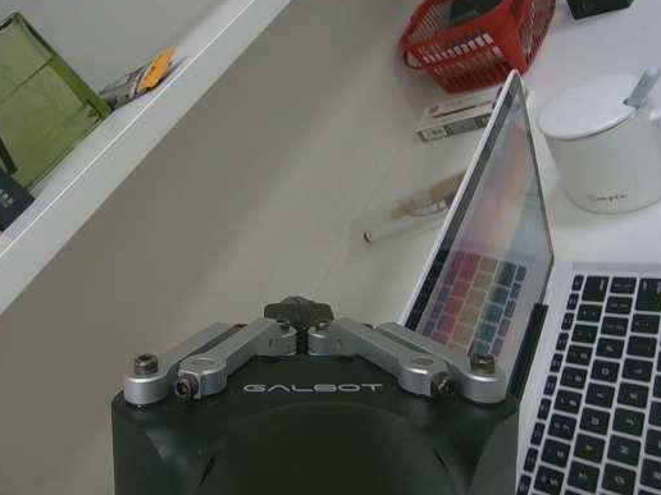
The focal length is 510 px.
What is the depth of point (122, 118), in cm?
30.1
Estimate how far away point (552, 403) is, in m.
0.360
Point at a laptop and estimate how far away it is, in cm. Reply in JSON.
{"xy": [600, 399], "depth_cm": 34.0}
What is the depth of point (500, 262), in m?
0.324
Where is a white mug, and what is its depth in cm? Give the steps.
Pixel: (611, 147)
Endpoints: (594, 82), (645, 206)
Span in the image = √((645 − 594)² + (206 − 82)²) = 134 px
Real span ≈ 11.6 cm
Depth = focal length × real span ÷ span in the image = 510 × 11.6 ÷ 134 = 44.1 cm
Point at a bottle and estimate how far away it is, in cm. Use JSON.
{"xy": [0, 86], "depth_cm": 32.4}
